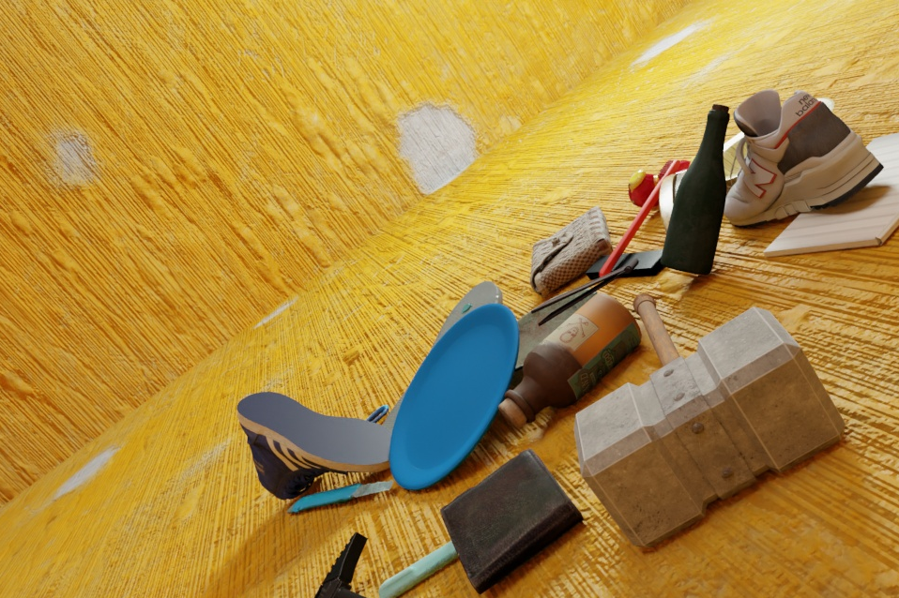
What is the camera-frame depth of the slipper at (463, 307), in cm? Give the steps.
Edge pixels: (499, 288), (381, 423)
Real span across the line of sight: about 23.0 cm
Span in the image = sqrt((499 - 381)^2 + (423 - 288)^2) = 179 px
Focal length: about 860 px
Depth = focal length * real span / span in the image = 860 * 23.0 / 179 = 110.5 cm
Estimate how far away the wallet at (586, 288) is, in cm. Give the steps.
Edge pixels: (538, 322), (638, 263)
Real span across the line of sight: about 12.4 cm
Span in the image = sqrt((638 - 538)^2 + (322 - 263)^2) = 116 px
Depth = focal length * real span / span in the image = 860 * 12.4 / 116 = 91.9 cm
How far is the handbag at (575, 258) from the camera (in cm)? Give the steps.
Edge pixels: (529, 279), (607, 225)
Real span across the line of sight: about 13.6 cm
Span in the image = sqrt((607 - 529)^2 + (279 - 225)^2) = 95 px
Depth = focal length * real span / span in the image = 860 * 13.6 / 95 = 123.1 cm
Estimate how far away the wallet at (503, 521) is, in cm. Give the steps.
Edge pixels: (457, 556), (558, 483)
Real span across the line of sight: about 10.1 cm
Span in the image = sqrt((558 - 457)^2 + (556 - 483)^2) = 125 px
Depth = focal length * real span / span in the image = 860 * 10.1 / 125 = 69.5 cm
